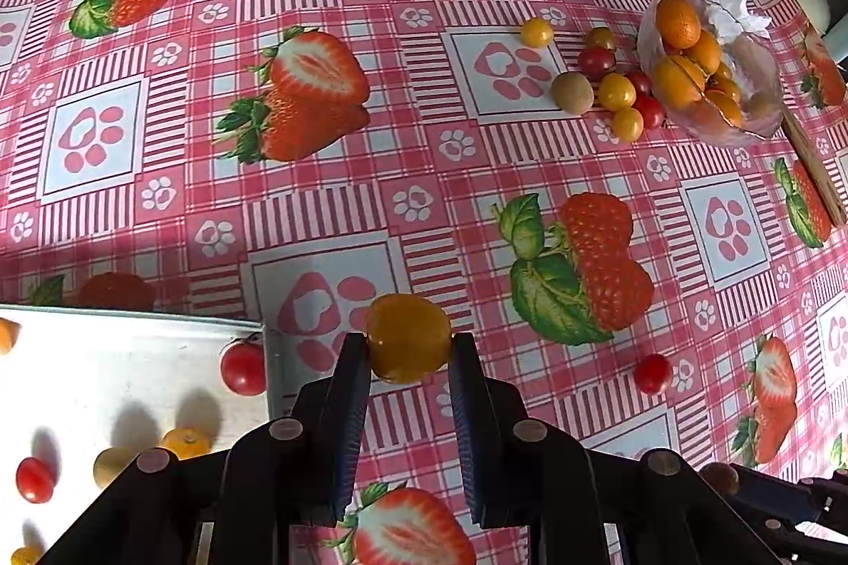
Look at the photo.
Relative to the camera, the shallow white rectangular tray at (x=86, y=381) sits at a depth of 0.161m.
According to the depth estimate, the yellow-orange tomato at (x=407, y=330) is 0.115m from the camera.
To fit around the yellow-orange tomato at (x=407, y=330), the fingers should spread 0.023m.
